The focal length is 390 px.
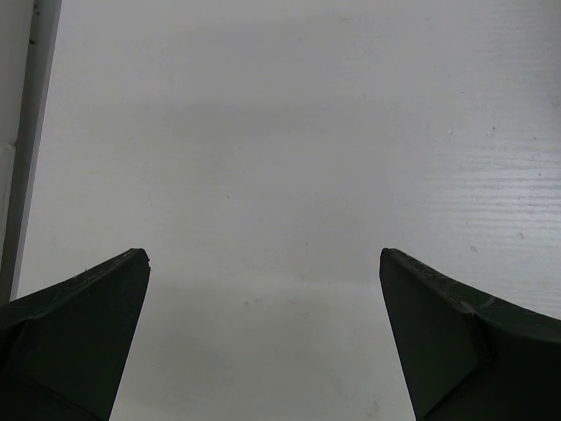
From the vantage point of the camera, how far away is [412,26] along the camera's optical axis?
24.3 cm

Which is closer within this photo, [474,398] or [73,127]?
[474,398]

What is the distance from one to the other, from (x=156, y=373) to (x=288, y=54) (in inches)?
9.26

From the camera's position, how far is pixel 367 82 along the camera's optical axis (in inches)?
9.72

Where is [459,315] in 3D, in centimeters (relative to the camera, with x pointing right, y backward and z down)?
(3.9, -8.6, 2.3)

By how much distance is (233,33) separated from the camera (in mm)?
281

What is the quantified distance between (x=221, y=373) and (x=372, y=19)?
247 mm

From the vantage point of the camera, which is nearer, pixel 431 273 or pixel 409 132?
pixel 431 273

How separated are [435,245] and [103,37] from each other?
11.79 inches

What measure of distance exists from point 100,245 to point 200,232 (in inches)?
3.34

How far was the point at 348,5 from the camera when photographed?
25.7 cm

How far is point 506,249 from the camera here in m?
0.21

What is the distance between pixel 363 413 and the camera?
0.22 metres

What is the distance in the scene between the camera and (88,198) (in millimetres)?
301

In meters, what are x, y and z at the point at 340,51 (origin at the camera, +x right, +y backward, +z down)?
(0.039, -0.255, -0.103)

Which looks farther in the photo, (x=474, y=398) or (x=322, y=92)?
(x=322, y=92)

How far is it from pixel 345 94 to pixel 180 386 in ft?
0.72

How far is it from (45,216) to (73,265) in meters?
0.05

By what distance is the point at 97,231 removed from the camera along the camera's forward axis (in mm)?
294

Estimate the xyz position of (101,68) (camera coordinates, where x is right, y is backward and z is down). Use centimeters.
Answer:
(-14.5, -31.4, -11.5)

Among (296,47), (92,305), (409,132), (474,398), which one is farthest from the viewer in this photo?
(296,47)

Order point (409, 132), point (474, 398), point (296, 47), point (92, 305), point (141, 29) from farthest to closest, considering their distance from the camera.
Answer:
point (141, 29) → point (296, 47) → point (409, 132) → point (92, 305) → point (474, 398)

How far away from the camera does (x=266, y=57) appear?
0.887ft
